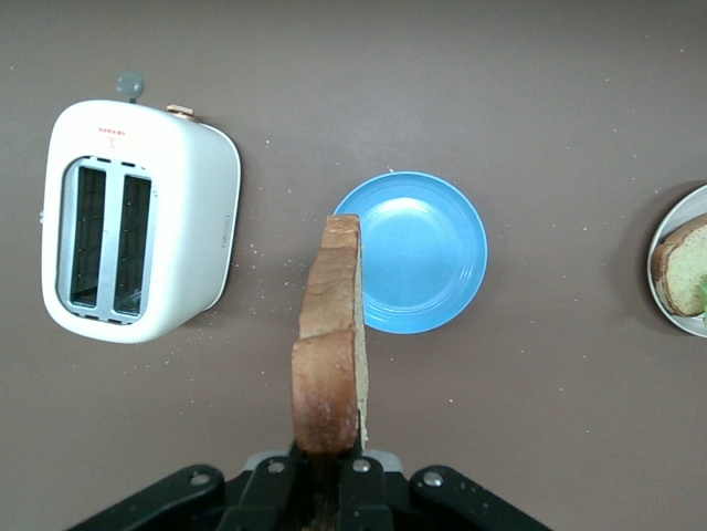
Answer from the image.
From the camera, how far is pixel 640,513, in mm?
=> The camera is 597 mm from pixel 640,513.
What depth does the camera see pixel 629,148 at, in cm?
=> It's about 51.2 cm away.
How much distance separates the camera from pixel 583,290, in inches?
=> Estimated at 21.4 in.
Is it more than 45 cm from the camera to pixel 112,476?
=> yep
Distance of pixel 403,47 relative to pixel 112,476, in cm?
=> approx 69.9 cm
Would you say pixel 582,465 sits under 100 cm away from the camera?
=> yep
